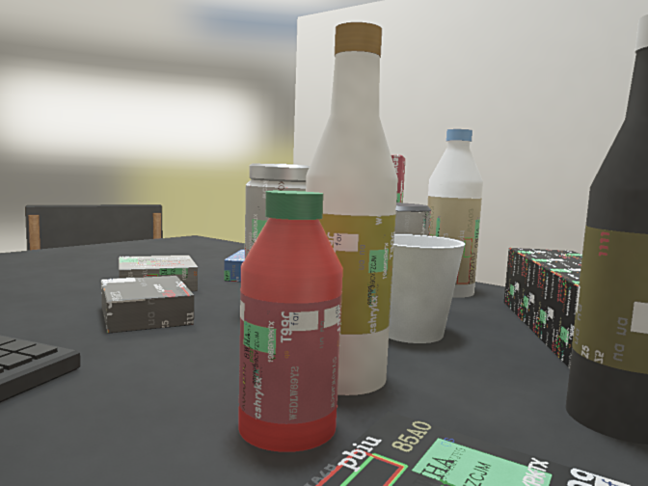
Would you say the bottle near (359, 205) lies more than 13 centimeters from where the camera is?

Yes.

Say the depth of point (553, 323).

About 41.8 centimeters.

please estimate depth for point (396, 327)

About 42.9 centimeters.

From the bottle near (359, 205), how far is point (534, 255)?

About 28.9 centimeters.

